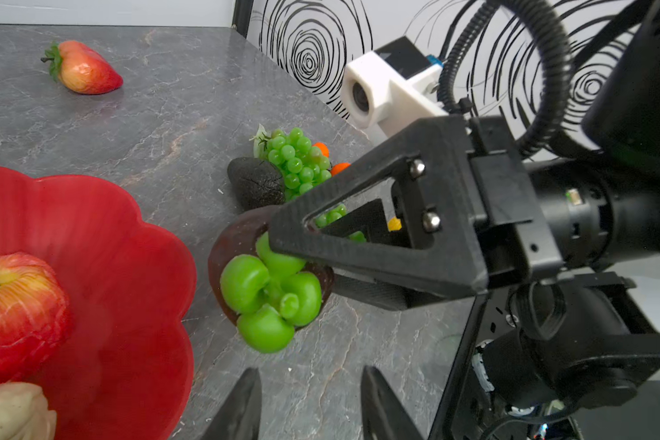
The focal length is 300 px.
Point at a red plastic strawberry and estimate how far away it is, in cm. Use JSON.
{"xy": [89, 68], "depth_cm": 36.2}
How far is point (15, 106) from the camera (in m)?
0.336
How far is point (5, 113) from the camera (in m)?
0.324
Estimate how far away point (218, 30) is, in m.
0.661
